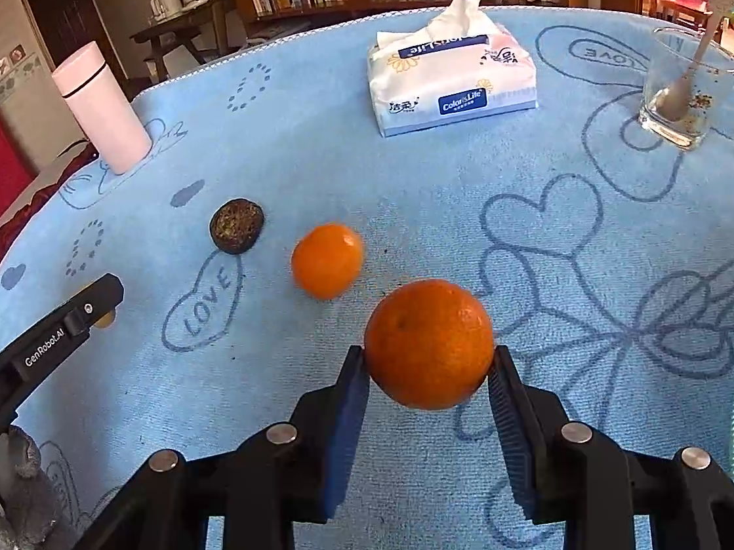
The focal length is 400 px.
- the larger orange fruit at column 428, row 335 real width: 4 cm
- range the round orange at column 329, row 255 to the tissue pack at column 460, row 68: 17 cm
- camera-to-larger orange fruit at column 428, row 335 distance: 10 cm
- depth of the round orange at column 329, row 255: 21 cm
